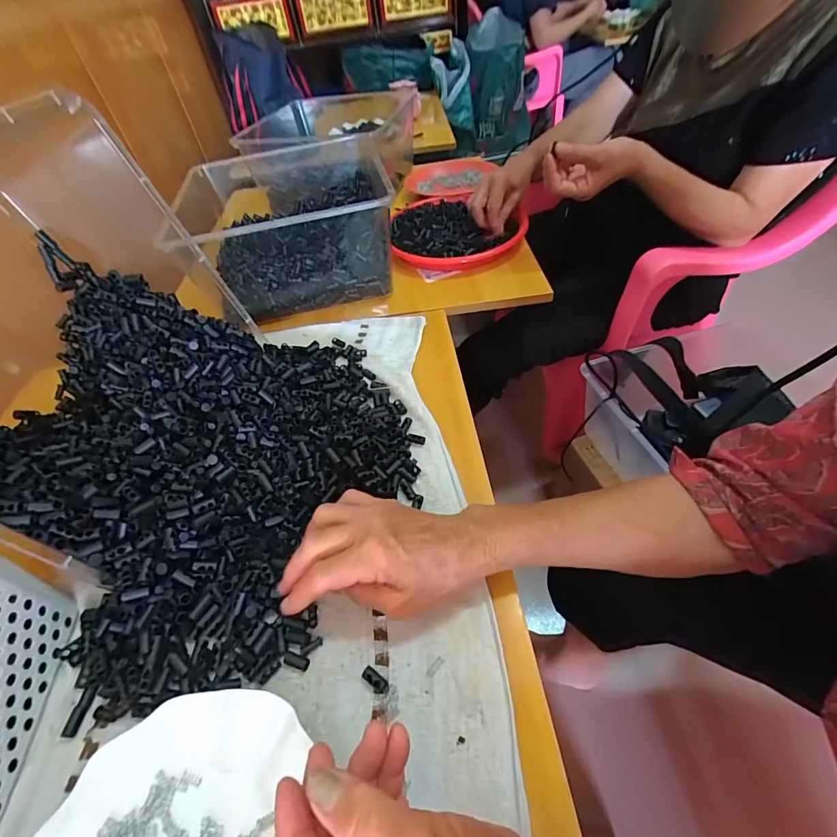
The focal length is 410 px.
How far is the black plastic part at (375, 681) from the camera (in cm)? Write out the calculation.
Endpoints: (363, 670), (387, 693)
True span ≈ 2.4 cm
Apparent span = √((387 − 363)² + (693 − 670)²) = 33 px
Depth = focal length × true span / apparent span = 410 × 2.4 / 33 = 29.8 cm
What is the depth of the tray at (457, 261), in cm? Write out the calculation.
Endpoints: (390, 217), (526, 234)
True span ≈ 23.9 cm
Apparent span = √((526 − 390)² + (234 − 217)²) = 137 px
Depth = focal length × true span / apparent span = 410 × 23.9 / 137 = 71.5 cm
